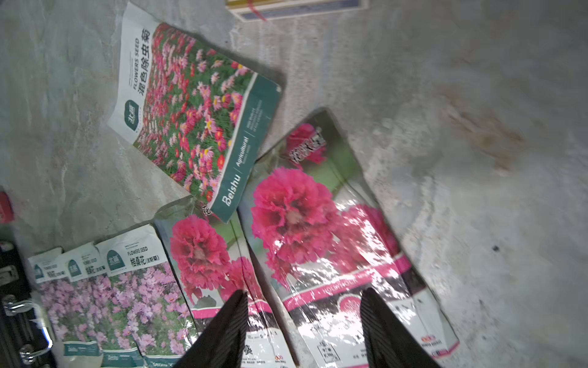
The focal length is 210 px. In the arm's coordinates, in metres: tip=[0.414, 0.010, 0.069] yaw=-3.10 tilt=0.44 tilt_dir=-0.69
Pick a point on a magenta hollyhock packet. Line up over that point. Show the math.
Magenta hollyhock packet: pixel (321, 239)
Spot straight below the gripper: (328, 240)
Offset right in the image ≈ -0.005 m
Offset up in the image ≈ 0.000 m
Image right, in the arm's axes = (cos(yaw), sin(yaw)) = (cos(-3.10), sin(-3.10)) = (-0.999, -0.042)
Image up, in the arm's axes = (-sin(yaw), cos(yaw)) = (0.042, -0.999)
Move = offset right * image right + offset up * image up = -0.005 * (-0.999, -0.042) + 0.000 * (0.042, -0.999) = (0.005, 0.000) m
Target = tip + move = (0.414, 0.010) + (0.005, 0.000) = (0.419, 0.010) m
Length of the move = sqrt(0.005^2 + 0.000^2) = 0.005 m
Lined up before the move (within 0.02 m)? 0.005 < 0.02, so yes
